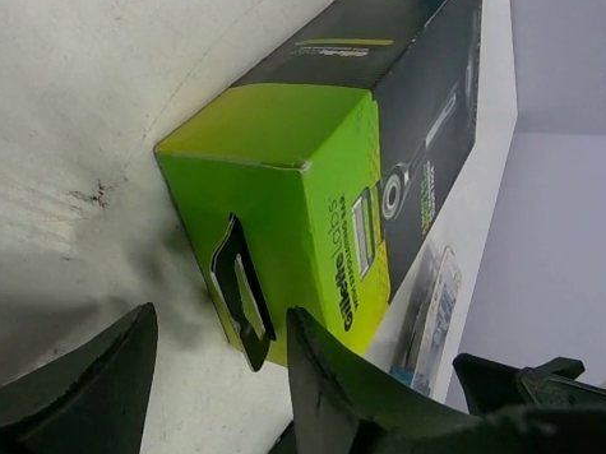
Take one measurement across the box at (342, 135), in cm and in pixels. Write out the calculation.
Real size ~ 10.4 cm
Endpoints: (275, 51), (424, 236)
Apparent size = sqrt((424 - 275)**2 + (236 - 51)**2) = 238 px
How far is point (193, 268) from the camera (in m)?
0.185
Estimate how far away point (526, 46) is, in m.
0.631
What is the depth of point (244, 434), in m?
0.242
